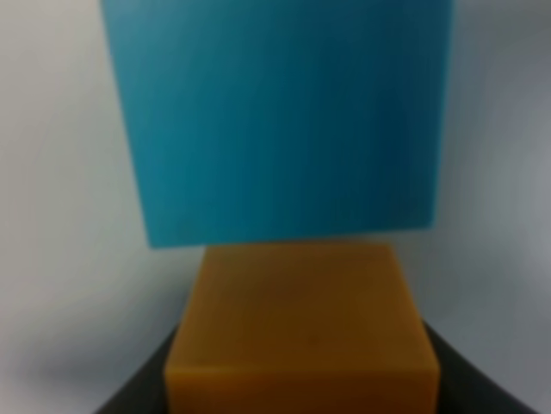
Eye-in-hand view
Input: 90 millimeters: is pixel (128, 312) farther than that from the camera?
Output: Yes.
Input: what depth is pixel (119, 319) at
I need it in millimetres. Leave out the unit.
Output: 149
Input: At what distance from the camera does pixel (2, 358) appear? I need it in millimetres. Leave out the unit.
Output: 151
